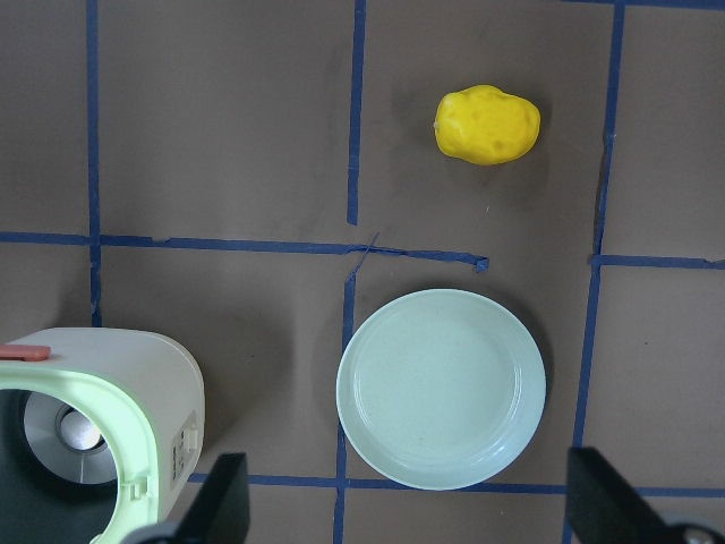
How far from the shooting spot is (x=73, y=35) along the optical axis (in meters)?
0.479

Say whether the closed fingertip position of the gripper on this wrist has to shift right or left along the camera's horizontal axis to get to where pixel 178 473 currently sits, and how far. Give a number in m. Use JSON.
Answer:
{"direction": "left", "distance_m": 0.167}

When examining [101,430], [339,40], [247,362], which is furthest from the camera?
[247,362]

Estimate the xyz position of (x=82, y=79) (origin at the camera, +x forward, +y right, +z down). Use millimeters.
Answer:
(483, -260, -177)

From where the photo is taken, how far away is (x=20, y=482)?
0.463m

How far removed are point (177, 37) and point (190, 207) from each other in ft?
0.507

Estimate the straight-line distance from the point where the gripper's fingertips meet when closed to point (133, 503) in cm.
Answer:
27.4

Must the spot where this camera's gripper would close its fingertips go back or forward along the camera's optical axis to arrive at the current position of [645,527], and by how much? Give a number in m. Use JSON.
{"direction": "back", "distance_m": 0.050}

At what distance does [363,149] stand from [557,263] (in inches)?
8.59

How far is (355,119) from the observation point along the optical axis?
1.615ft

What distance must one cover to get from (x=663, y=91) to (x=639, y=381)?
0.923 ft

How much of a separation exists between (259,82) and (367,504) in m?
0.432

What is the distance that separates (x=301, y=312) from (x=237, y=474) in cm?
38.3

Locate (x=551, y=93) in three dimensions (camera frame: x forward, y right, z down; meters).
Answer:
(0.490, 0.173, -0.166)

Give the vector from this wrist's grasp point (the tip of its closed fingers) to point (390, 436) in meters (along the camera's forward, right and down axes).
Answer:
(0.364, 0.013, 0.106)

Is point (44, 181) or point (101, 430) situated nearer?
point (101, 430)

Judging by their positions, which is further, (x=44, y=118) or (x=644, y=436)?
(x=644, y=436)

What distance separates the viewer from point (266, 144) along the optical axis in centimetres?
49.5

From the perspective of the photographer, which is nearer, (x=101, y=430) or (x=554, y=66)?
(x=101, y=430)

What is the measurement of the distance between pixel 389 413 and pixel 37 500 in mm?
325

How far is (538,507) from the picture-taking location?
0.545 metres

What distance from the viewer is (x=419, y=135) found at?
0.495m

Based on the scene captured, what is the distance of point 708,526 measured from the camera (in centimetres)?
55.0

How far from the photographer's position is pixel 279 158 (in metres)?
0.496

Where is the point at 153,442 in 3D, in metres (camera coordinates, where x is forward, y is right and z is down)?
(0.369, -0.148, 0.120)

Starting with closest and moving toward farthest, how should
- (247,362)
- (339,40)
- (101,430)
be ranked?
(101,430) < (339,40) < (247,362)

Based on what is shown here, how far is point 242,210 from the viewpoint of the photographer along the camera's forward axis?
503 mm
